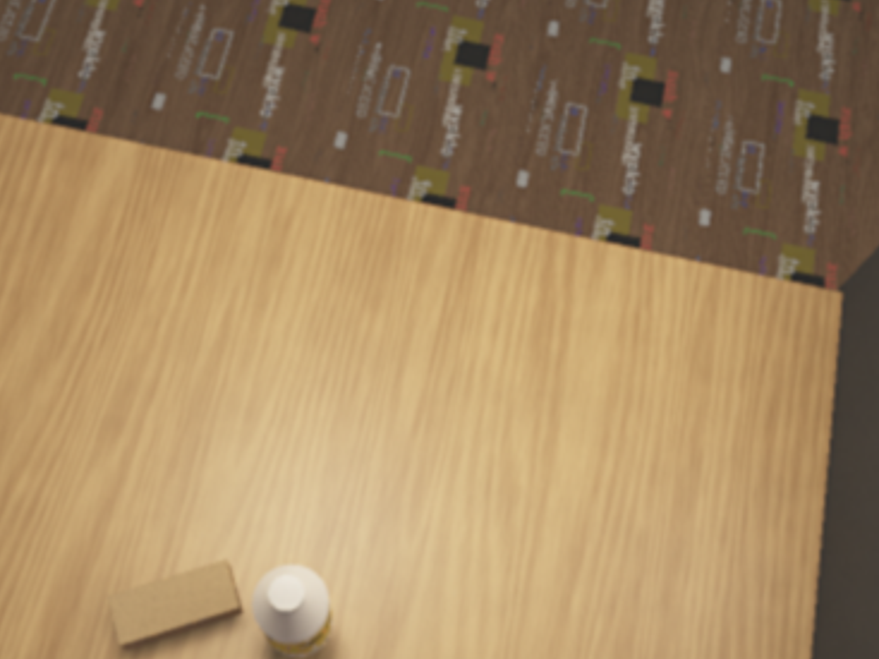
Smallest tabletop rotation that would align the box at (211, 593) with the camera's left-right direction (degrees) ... 19
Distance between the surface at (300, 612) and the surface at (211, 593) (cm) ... 14.4
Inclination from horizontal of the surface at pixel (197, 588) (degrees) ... 0
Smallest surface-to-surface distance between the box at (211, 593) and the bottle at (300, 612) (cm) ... 2.0
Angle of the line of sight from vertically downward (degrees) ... 24
